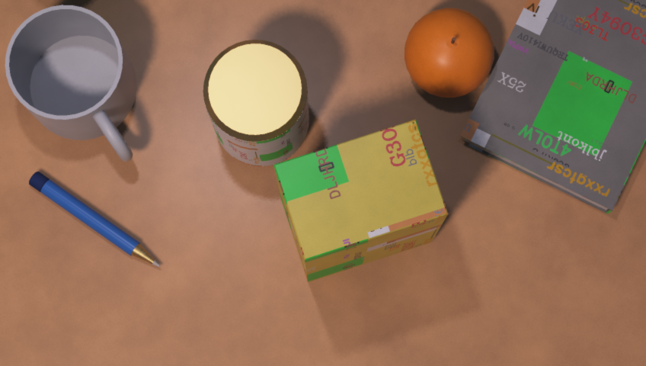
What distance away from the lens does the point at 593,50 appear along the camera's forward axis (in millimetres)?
1113

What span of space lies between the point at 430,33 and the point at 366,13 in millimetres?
81

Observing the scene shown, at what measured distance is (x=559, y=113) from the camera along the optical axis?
1105mm

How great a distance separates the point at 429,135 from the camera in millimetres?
1123

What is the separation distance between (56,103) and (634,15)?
0.456m

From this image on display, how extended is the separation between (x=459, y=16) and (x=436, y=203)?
190mm

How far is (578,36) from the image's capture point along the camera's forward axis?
1.115 m

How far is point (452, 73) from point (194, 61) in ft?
0.679

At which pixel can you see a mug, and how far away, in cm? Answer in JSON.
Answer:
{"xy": [72, 75], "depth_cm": 112.7}

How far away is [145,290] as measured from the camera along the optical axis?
110.4 centimetres

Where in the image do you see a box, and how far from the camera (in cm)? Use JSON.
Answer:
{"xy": [361, 200], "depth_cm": 95.4}

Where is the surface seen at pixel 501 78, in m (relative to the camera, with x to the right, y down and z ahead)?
(0.138, -0.080, 1.110)

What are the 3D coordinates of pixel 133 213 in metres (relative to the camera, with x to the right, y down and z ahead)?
(-0.147, 0.024, 1.114)

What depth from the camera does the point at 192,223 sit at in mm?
1112

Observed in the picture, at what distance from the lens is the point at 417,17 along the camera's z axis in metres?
1.138

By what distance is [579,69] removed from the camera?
1.111 meters

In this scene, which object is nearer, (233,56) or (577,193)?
(233,56)

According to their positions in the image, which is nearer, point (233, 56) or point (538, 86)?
point (233, 56)
